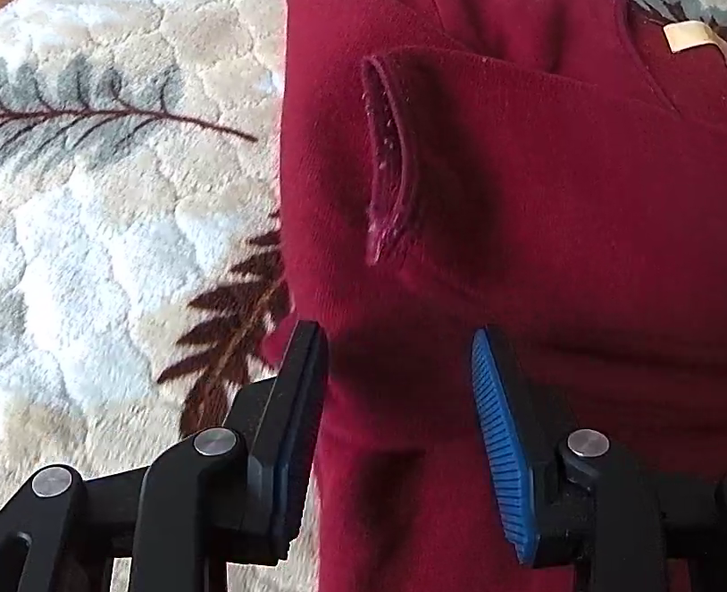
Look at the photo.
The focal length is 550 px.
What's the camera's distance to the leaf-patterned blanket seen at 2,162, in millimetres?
178 millimetres
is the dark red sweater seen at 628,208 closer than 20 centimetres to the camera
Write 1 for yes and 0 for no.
1
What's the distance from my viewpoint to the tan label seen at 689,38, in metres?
0.23 metres
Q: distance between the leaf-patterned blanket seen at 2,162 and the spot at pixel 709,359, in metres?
0.26 metres
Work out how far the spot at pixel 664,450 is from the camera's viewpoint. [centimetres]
15 centimetres
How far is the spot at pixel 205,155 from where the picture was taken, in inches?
7 inches
